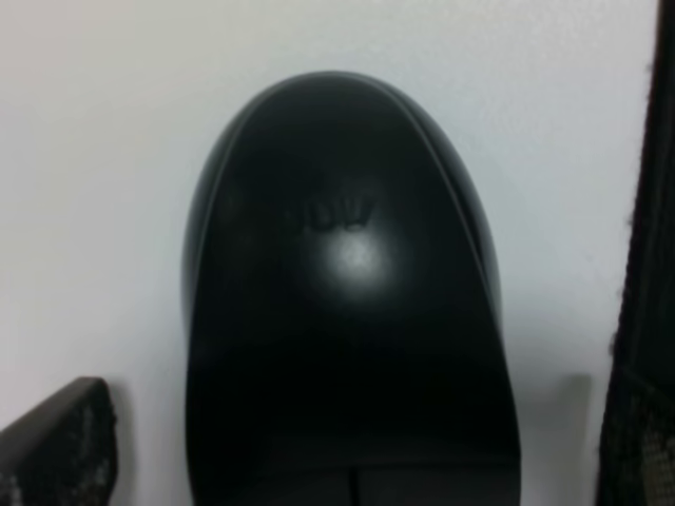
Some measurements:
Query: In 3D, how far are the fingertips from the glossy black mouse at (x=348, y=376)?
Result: Approximately 2.7 cm.
